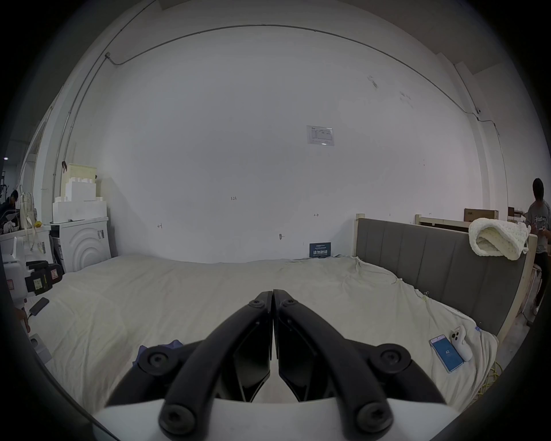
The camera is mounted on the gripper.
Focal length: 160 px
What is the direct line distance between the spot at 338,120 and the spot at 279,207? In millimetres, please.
It comes to 908 mm.
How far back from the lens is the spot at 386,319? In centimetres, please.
Close to 40.9 cm.
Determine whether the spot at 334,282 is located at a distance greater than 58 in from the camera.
nope
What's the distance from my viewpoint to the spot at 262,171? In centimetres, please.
Approximately 115.2 cm.
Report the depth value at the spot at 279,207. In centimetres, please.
Close to 118.5 cm.
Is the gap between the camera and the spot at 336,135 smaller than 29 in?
nope
